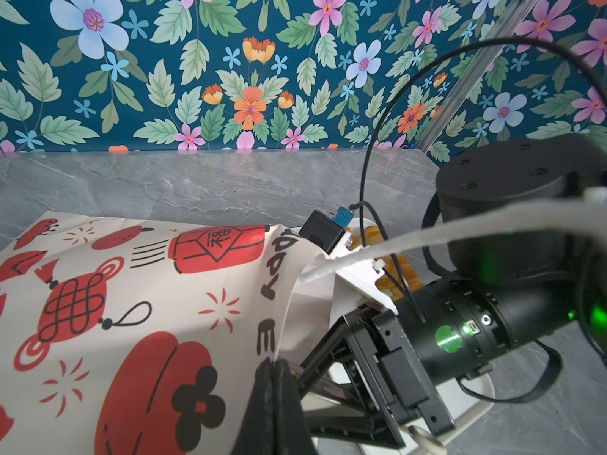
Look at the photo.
**Question:** Distance, point [175, 389] to point [237, 360]?
(A) 7.5cm
(B) 0.8cm
(C) 3.5cm
(D) 1.7cm
**Answer:** C

**Question:** In this image, is point [346, 404] over 43cm away from the camera?
(A) Yes
(B) No
**Answer:** B

**Question:** Kindly provide the distance between point [160, 18] and point [301, 435].
(A) 352.0cm
(B) 96.2cm
(C) 50.3cm
(D) 184.0cm
**Answer:** C

**Question:** Who is nearer to the camera, point [175, 389] or point [398, 375]?
(A) point [175, 389]
(B) point [398, 375]
**Answer:** A

**Question:** What is the distance between the camera and point [237, 360]?
(A) 44.5cm
(B) 6.6cm
(C) 12.4cm
(D) 23.5cm
**Answer:** C

